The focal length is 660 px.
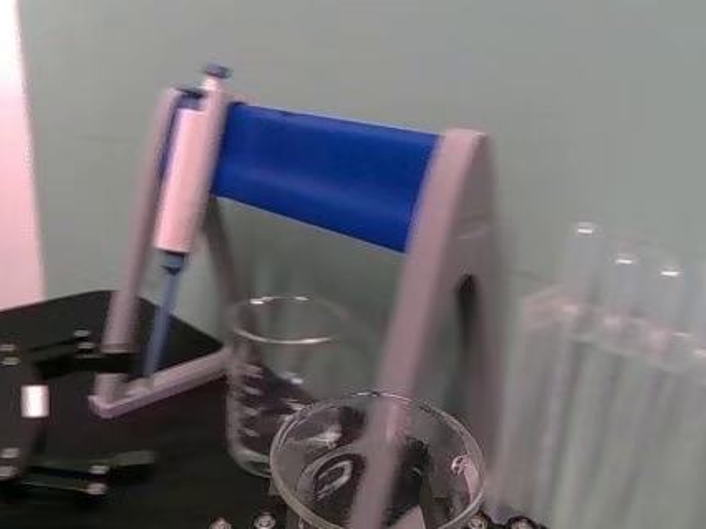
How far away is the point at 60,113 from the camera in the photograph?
88.4cm

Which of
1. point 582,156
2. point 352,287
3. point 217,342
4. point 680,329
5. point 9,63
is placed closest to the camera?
point 680,329

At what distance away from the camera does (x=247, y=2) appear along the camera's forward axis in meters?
0.583

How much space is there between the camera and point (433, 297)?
35.4 cm

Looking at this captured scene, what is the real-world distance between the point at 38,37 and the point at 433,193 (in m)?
0.765

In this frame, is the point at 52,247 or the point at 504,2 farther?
the point at 52,247

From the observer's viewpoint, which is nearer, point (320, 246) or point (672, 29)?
point (672, 29)

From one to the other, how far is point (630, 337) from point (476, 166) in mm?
119

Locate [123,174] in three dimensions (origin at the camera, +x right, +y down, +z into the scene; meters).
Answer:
(-0.283, -0.110, 0.796)

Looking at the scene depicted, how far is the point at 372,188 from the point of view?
38.7cm

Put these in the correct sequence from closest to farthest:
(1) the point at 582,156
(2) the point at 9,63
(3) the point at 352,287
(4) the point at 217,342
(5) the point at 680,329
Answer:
(5) the point at 680,329 → (1) the point at 582,156 → (3) the point at 352,287 → (4) the point at 217,342 → (2) the point at 9,63

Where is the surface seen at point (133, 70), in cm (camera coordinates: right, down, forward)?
(-25.1, -22.1, 73.6)

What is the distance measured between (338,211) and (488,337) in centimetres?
12.4

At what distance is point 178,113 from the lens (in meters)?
0.474

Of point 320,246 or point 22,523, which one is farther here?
point 320,246

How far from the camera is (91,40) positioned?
0.789m

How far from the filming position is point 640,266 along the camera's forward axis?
0.330 metres

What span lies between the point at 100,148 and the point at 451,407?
1.877 ft

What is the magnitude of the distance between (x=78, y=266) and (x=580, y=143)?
0.763 metres

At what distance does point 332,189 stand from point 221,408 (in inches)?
10.48

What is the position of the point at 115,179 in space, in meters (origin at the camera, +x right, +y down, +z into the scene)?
(-0.299, -0.106, 0.812)

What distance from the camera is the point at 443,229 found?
0.349m

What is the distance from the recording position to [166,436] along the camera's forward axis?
0.529 metres
